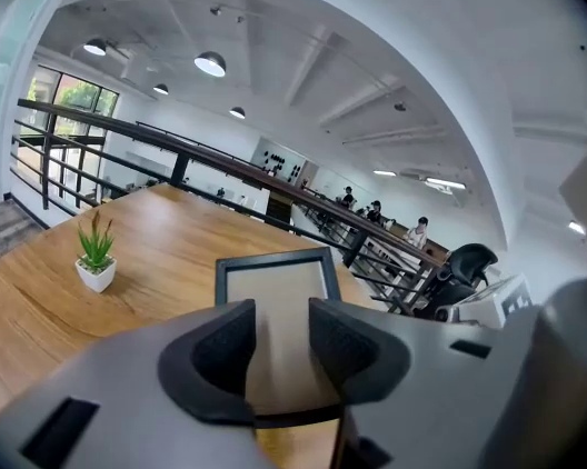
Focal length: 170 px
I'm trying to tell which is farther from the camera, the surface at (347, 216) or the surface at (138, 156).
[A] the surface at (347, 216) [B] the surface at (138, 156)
[B]
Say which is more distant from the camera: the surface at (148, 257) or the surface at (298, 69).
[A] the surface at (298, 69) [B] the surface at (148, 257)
[A]
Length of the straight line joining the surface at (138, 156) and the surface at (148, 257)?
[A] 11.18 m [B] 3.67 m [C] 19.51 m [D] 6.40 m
[D]
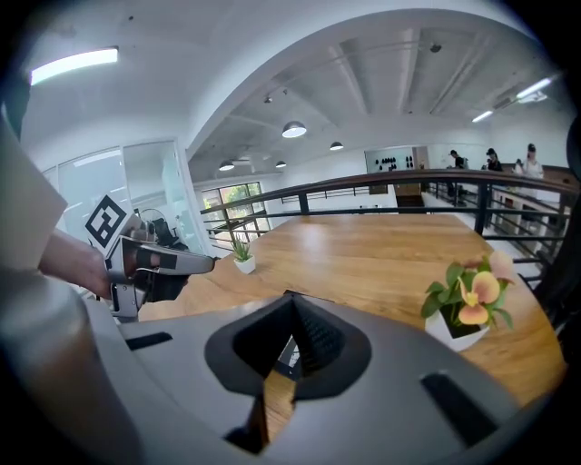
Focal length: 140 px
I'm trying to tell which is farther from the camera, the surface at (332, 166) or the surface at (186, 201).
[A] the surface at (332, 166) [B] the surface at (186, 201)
[A]
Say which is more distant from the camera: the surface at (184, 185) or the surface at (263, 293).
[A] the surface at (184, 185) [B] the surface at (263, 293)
[A]
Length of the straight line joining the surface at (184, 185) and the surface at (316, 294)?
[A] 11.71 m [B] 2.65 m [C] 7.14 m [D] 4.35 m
[B]
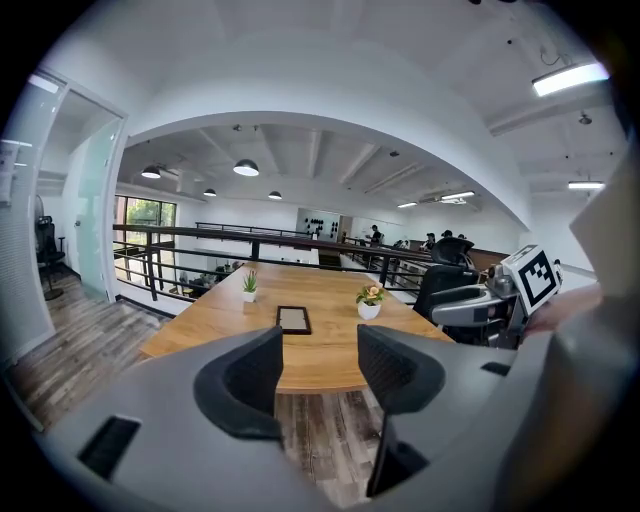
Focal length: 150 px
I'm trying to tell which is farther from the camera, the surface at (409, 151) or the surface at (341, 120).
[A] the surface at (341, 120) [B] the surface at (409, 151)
[B]
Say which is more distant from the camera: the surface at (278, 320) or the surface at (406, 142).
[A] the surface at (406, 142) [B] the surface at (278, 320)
[A]
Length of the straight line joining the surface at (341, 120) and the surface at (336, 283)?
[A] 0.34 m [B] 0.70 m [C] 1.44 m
[C]
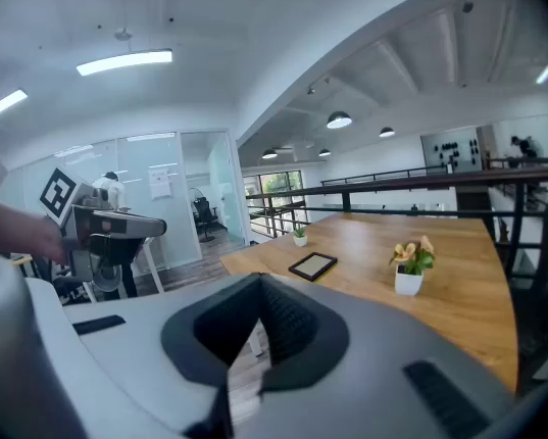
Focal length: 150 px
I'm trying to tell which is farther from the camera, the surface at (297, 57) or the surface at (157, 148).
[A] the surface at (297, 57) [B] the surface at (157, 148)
[B]
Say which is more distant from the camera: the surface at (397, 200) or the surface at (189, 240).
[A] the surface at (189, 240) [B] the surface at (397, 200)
[B]
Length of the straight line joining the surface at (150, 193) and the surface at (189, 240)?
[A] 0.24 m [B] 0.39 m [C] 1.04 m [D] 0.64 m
[C]
